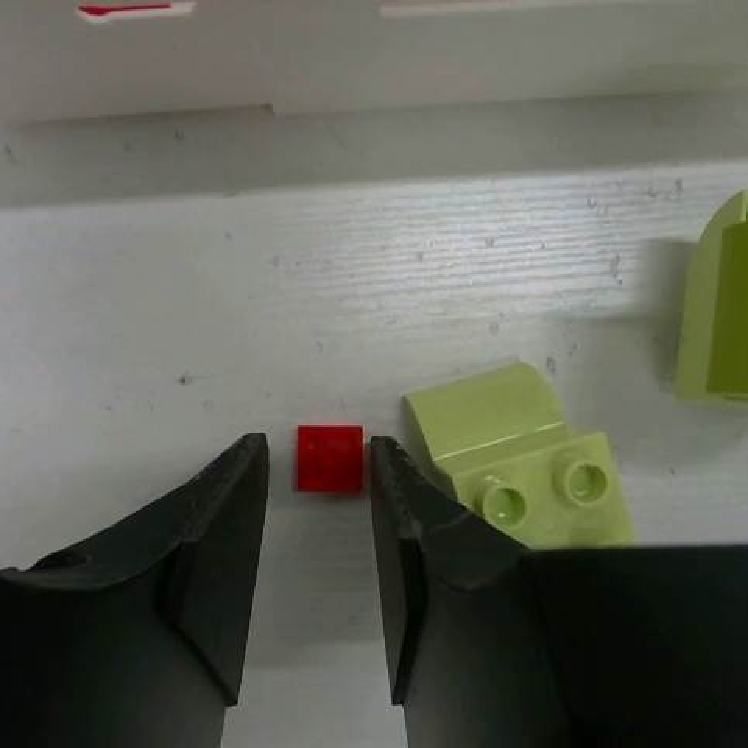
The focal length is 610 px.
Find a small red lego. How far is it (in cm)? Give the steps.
Position in the image: (328, 451)
Edges: (330, 426), (330, 491)
Span in pixels = 491 - 426 = 65 px
Actual span ≈ 1.6 cm
Distance = focal length * actual span / span in pixels = 610 * 1.6 / 65 = 15.0 cm
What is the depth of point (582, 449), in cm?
12.0
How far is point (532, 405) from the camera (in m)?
0.14
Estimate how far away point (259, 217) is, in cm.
15.5
